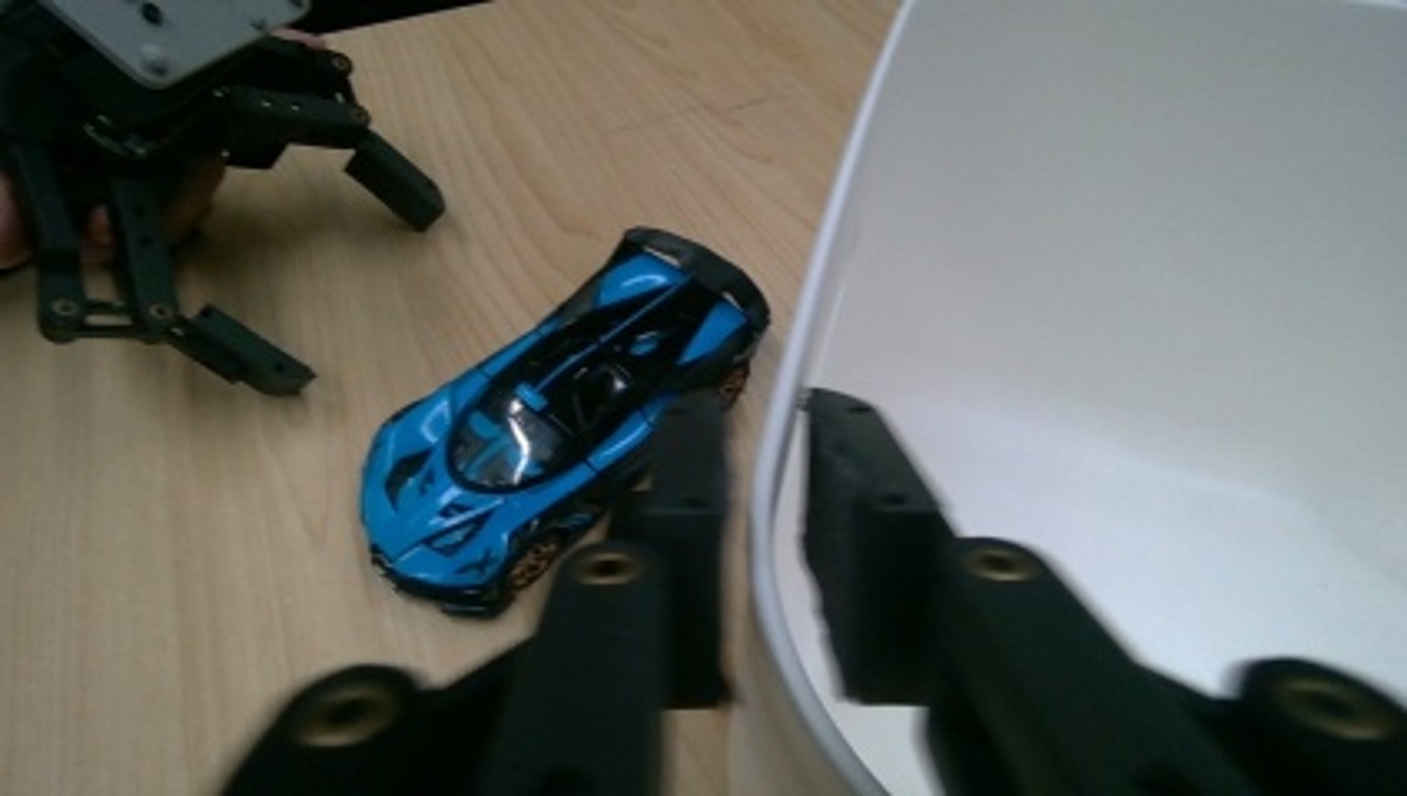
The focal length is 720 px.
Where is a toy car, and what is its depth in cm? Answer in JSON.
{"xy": [506, 459], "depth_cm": 22.3}
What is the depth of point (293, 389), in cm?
24.7
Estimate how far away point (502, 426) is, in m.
0.23
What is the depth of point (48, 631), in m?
0.21
